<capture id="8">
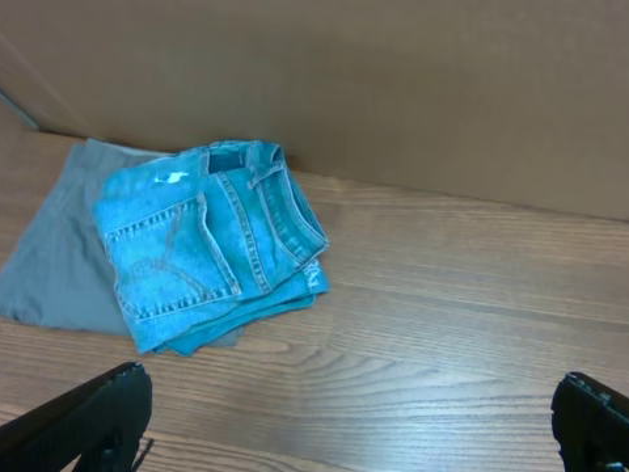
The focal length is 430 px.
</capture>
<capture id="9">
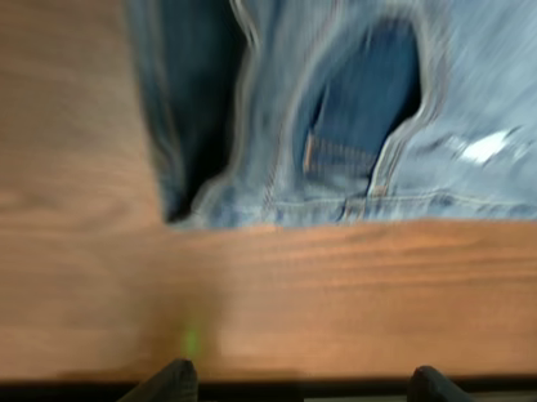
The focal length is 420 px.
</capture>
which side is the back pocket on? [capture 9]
Right.

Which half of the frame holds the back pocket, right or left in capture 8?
Left.

